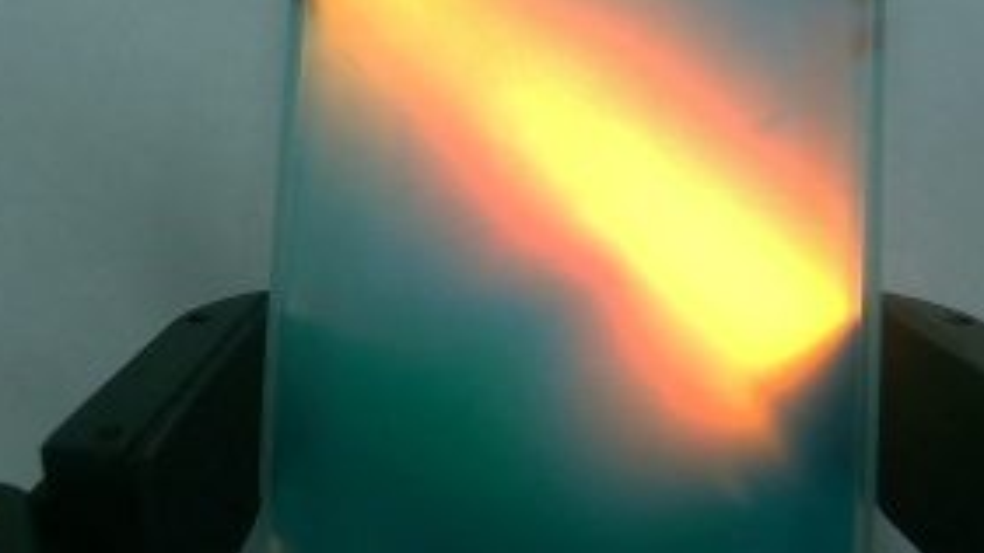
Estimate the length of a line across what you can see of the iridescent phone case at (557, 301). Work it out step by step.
Physical size: about 6.6 cm
Edge pixels: (274, 301), (866, 301)
Size in the image = 866 - 274 = 592 px
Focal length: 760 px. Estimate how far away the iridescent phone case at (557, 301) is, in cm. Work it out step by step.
Depth = focal length * physical size / size in the image = 760 * 6.6 / 592 = 8.5 cm
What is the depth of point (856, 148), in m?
0.087
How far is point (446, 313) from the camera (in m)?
0.086
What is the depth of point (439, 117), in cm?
8.7
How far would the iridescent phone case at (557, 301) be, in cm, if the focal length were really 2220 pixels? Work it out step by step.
Depth = focal length * physical size / size in the image = 2220 * 6.6 / 592 = 24.8 cm
